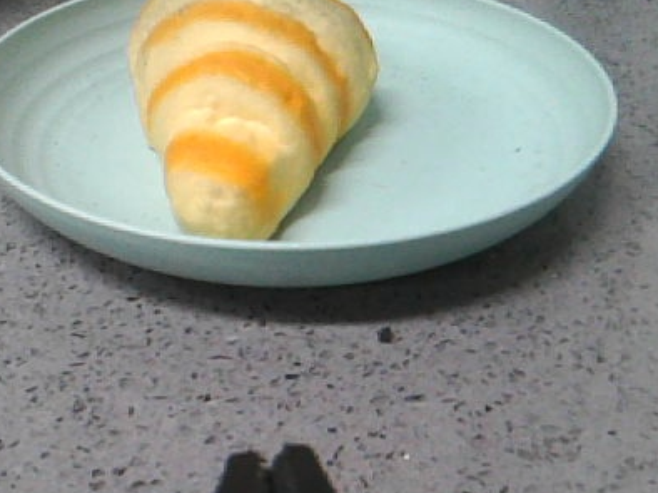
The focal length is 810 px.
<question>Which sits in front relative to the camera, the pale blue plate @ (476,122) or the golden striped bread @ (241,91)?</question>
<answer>golden striped bread</answer>
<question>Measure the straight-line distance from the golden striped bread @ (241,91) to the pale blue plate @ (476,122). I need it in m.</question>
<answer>0.097</answer>
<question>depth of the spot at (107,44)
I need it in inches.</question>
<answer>12.4</answer>
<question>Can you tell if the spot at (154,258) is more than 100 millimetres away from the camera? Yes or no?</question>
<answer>yes</answer>
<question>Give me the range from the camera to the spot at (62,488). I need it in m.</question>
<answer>0.161</answer>
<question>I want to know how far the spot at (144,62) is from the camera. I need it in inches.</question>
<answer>10.3</answer>
